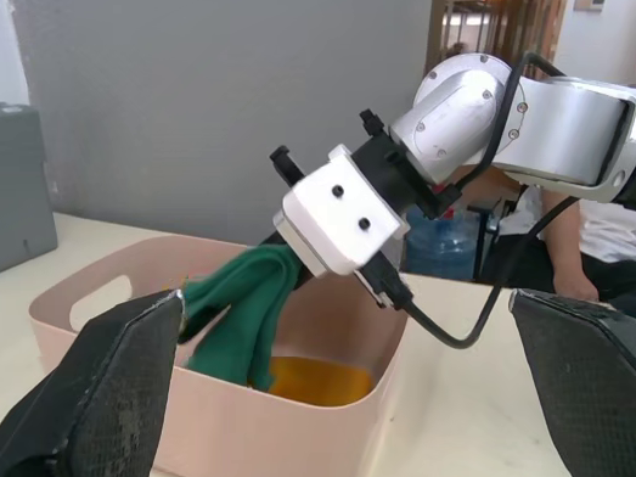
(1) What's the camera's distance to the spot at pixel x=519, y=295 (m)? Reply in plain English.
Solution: In this image, the depth of the spot at pixel x=519, y=295 is roughly 0.101 m.
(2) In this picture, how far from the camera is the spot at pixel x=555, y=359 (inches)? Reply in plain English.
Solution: The spot at pixel x=555, y=359 appears at a camera distance of 3.4 in.
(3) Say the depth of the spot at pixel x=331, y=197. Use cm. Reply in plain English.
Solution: The camera is separated from the spot at pixel x=331, y=197 by 22.1 cm.
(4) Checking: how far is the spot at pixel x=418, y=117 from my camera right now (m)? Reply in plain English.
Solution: The range from the camera to the spot at pixel x=418, y=117 is 0.257 m.
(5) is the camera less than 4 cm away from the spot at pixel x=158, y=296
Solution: nope
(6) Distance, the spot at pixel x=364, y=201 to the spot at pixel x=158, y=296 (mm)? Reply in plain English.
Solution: In the real scene, the spot at pixel x=364, y=201 and the spot at pixel x=158, y=296 are separated by 146 mm, point to point.
